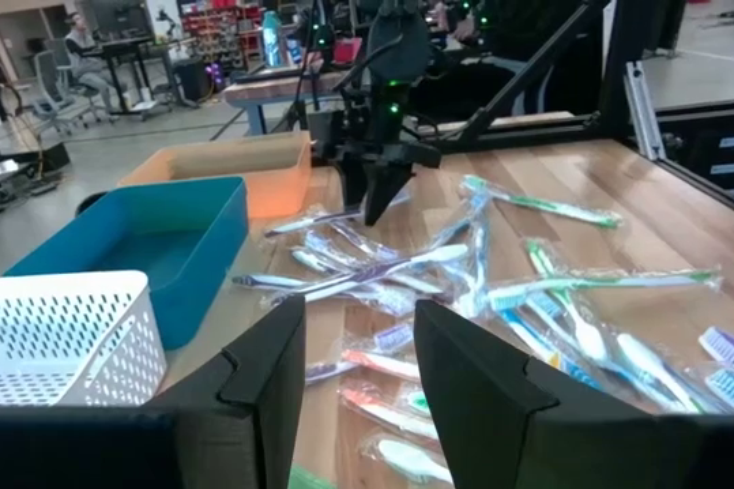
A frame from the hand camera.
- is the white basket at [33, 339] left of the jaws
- Yes.
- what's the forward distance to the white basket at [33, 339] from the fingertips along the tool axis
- 22.8 cm.
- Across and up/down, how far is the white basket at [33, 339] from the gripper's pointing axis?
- 25.8 cm left / 14.5 cm down.
